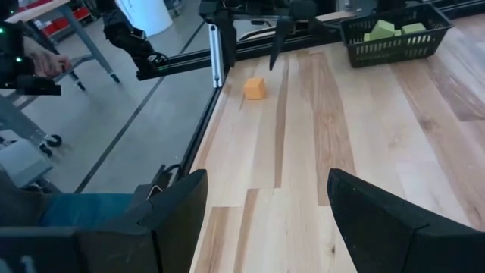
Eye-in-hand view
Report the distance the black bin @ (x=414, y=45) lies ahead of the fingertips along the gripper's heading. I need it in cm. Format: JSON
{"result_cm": 33}
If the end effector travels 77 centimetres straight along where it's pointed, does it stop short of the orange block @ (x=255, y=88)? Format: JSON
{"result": false}
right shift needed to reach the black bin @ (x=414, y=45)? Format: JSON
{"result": true}
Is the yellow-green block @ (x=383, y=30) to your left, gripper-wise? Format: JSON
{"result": false}
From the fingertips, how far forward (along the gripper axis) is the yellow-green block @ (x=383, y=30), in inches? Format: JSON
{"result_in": 15}
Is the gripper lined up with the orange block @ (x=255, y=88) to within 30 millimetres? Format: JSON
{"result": true}
